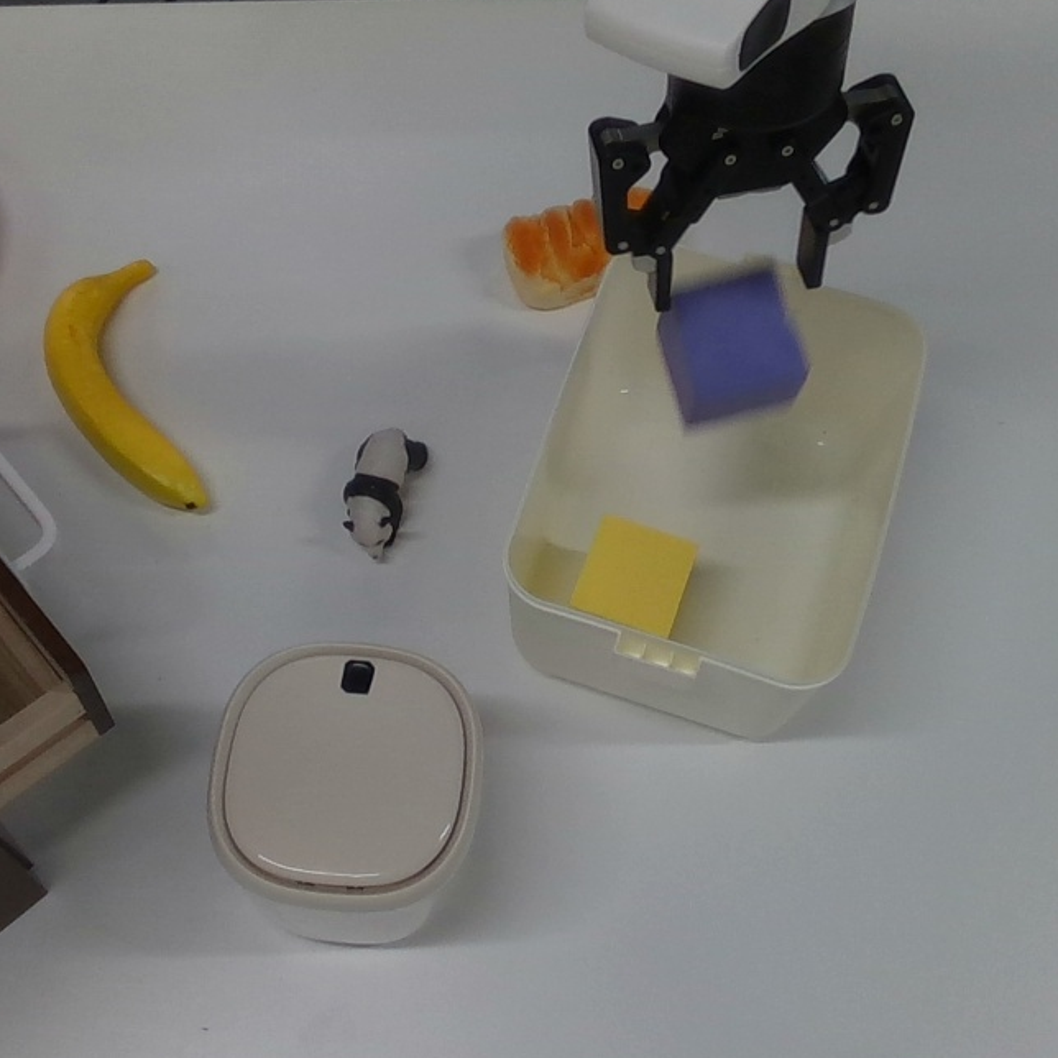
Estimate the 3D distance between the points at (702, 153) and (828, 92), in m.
0.063
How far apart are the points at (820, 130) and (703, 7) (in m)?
0.139
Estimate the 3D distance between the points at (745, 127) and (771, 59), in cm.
3.3
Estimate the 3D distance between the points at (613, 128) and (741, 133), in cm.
5.6
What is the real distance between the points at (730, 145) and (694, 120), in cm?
2.1
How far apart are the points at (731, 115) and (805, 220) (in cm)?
11.6
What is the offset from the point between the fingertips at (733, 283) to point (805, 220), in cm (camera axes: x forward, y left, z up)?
-2.1, -3.1, 2.6
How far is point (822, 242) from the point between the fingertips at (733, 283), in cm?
4.9
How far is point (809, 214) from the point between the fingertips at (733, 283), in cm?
5.0
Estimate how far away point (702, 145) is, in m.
0.641
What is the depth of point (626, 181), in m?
0.649
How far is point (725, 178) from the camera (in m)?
0.649
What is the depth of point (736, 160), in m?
0.640
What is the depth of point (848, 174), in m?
0.692
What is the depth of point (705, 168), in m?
0.648
